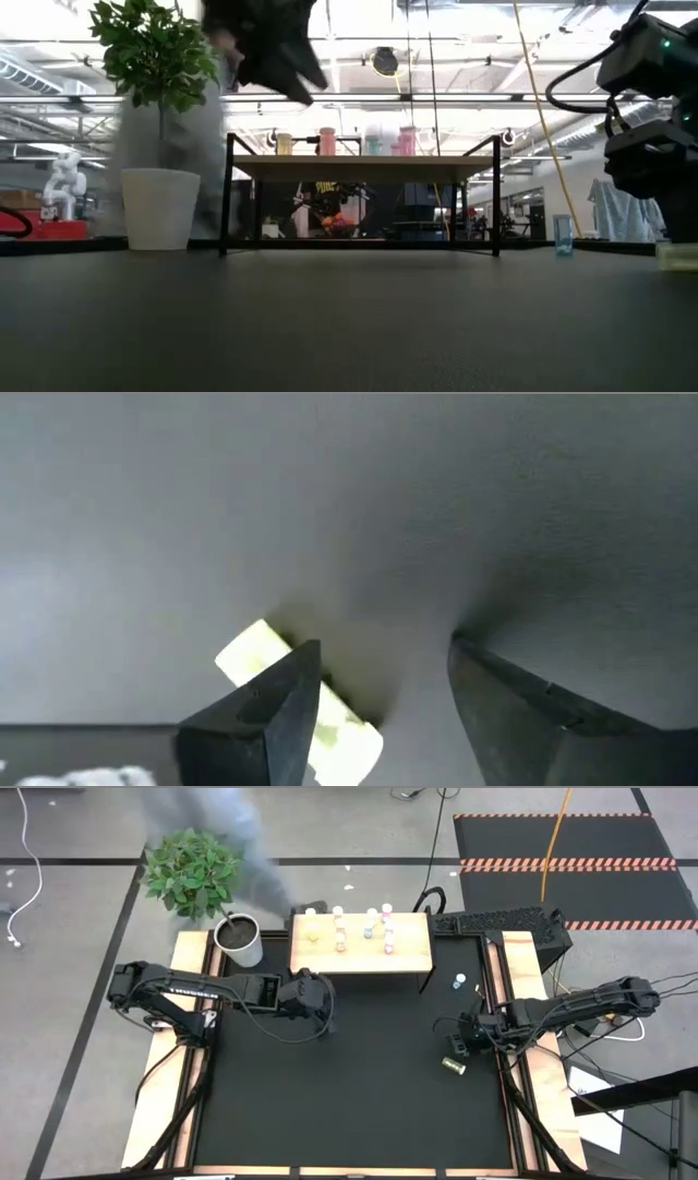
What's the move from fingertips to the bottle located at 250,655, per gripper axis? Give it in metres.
0.043 m left / 0.005 m down / 0.005 m forward.

